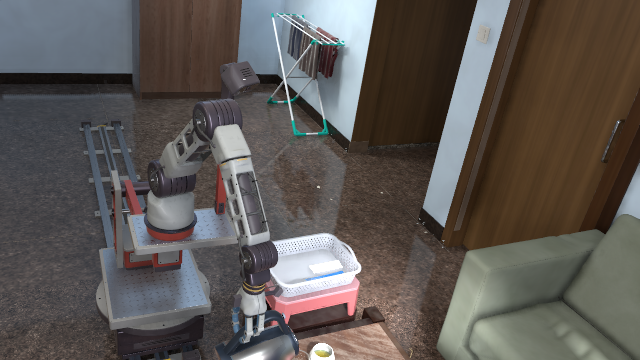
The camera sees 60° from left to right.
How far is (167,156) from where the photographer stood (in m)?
1.678

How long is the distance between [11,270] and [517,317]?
2363 millimetres

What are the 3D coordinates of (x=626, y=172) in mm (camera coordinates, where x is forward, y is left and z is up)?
(2343, -1298, 32)

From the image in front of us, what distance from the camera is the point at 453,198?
338.6cm

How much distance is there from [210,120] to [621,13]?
2.006 m

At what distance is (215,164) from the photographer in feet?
13.252

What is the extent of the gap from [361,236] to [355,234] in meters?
0.040

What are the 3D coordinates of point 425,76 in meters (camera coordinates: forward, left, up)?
(4.569, -0.871, 0.855)

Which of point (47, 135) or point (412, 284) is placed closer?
point (412, 284)

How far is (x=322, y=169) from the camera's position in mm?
4219

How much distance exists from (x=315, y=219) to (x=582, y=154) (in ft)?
5.296

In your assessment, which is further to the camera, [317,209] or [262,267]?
[317,209]

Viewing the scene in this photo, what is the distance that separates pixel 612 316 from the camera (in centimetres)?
213.2

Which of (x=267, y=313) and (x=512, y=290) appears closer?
(x=267, y=313)

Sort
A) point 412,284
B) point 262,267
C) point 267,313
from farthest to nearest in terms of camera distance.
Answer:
point 412,284 > point 267,313 > point 262,267

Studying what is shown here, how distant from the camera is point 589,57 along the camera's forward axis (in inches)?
102.68

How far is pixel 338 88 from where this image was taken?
15.214 ft

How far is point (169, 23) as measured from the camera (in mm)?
4698

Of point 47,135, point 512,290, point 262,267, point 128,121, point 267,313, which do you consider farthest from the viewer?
point 128,121

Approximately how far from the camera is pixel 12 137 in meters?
3.959

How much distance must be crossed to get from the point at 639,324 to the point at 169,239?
172.7cm

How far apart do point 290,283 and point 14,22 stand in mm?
3922

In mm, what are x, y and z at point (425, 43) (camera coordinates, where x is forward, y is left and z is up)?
(4413, -841, 1088)
